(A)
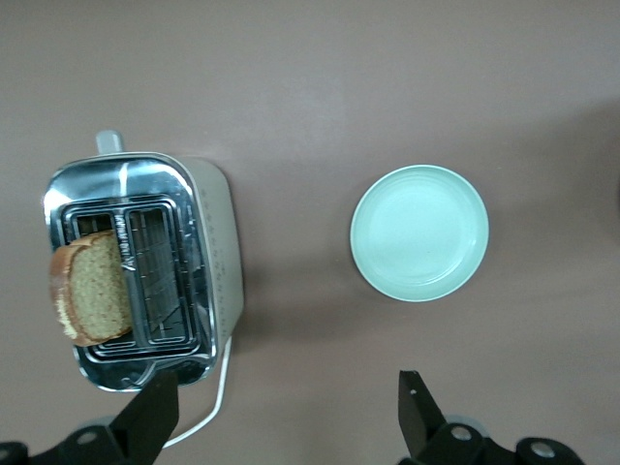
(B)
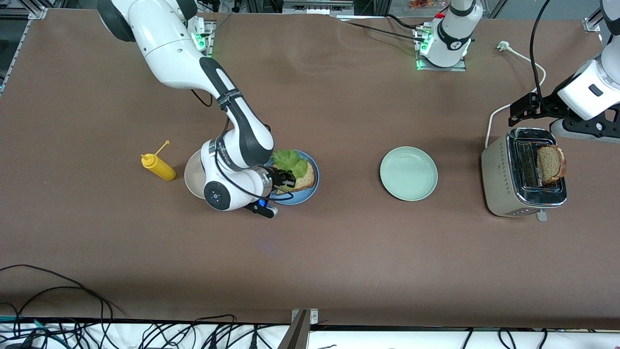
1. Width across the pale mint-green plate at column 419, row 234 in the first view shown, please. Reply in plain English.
Approximately 201 mm.
